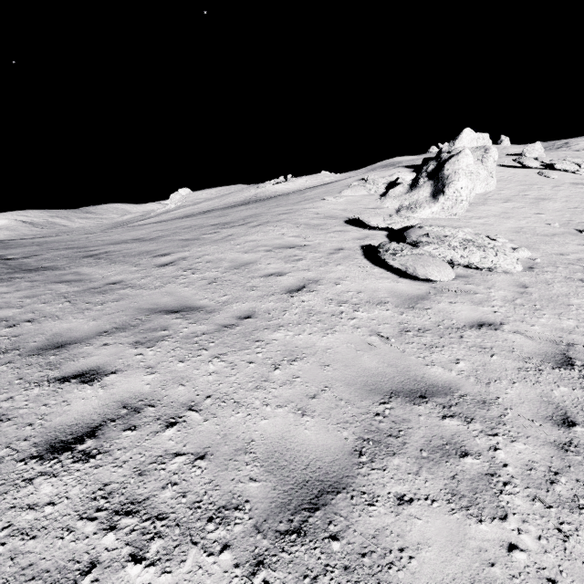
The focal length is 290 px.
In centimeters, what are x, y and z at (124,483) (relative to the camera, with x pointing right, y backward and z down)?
(-134, -233, 153)

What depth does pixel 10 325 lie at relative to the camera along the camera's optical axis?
4965mm

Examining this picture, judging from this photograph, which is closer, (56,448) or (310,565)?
(310,565)

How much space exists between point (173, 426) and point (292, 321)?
240cm

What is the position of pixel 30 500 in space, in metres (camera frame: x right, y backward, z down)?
(-1.97, -2.21, 1.57)

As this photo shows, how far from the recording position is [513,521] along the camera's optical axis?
2.12 meters

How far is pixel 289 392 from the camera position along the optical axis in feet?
10.8

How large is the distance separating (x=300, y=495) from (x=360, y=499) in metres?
0.46

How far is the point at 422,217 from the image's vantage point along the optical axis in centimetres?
1169

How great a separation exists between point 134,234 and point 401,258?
12475 millimetres

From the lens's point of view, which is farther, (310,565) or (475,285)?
(475,285)

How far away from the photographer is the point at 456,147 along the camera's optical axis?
1616 cm

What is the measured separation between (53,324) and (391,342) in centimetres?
555

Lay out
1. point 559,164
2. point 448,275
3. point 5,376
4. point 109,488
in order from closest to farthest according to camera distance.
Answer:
1. point 109,488
2. point 5,376
3. point 448,275
4. point 559,164

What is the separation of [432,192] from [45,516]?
45.1ft

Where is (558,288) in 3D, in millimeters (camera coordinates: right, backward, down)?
(5627, -6156, -67)

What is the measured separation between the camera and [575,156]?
4791 centimetres

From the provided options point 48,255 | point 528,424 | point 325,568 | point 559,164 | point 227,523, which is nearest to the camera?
point 325,568

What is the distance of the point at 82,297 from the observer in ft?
20.2

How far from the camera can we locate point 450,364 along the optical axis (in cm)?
381

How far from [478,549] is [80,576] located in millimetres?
2567

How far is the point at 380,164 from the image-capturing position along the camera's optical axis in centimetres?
6256

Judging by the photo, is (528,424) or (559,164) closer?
(528,424)
